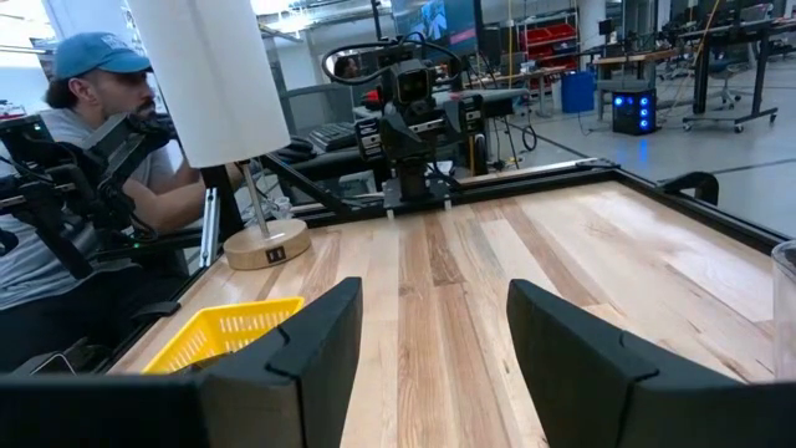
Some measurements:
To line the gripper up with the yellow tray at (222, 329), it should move nineteen centimetres to the left and eighteen centimetres down.
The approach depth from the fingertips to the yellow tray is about twenty-five centimetres.
